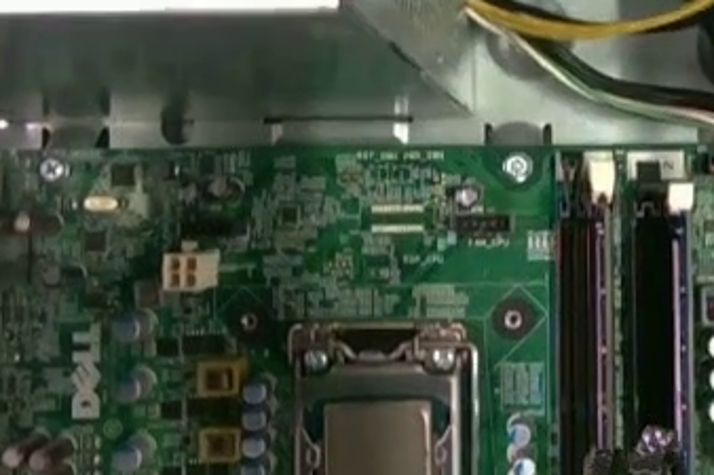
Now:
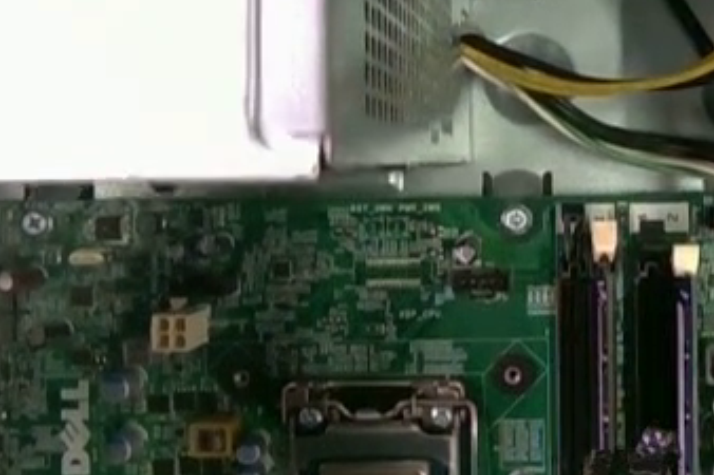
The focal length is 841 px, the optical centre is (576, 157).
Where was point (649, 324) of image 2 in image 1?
[646, 265]
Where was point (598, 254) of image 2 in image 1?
[597, 194]
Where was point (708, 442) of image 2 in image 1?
[704, 382]
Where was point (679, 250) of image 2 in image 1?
[674, 188]
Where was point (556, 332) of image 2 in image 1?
[556, 277]
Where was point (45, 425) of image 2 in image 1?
[57, 367]
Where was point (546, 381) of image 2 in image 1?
[545, 325]
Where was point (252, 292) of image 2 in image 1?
[260, 237]
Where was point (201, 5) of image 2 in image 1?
out of view
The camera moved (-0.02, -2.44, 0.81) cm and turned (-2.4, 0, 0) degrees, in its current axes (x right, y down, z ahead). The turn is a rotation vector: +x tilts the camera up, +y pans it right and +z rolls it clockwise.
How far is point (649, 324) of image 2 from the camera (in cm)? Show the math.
In image 1: (646, 265)
Lens distortion: small
Corrected for the turn = (646, 265) rotated by (2.4, 0, 0) degrees = (646, 229)
Parallax in y = 229 − 324 = -95 px
Pixels from centre = 229 − 157 = 72 px
Depth = (focal length × move down − pixels from centre × move ahead) / parallax = (841 × (-2.44) − 72 × 0.81) / (-95) = (-2052.04 − 58.32) / (-95) = -2110.36 / (-95) = 22.2 cm
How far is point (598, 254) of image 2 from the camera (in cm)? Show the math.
In image 1: (597, 194)
Lens distortion: small
Corrected for the turn = (597, 194) rotated by (2.4, 0, 0) degrees = (597, 159)
Parallax in y = 159 − 254 = -95 px
Pixels from centre = 159 − 157 = 2 px
Depth = (focal length × move down − pixels from centre × move ahead) / parallax = (841 × (-2.44) − 2 × 0.81) / (-95) = (-2052.04 − 1.62) / (-95) = -2053.66 / (-95) = 21.6 cm
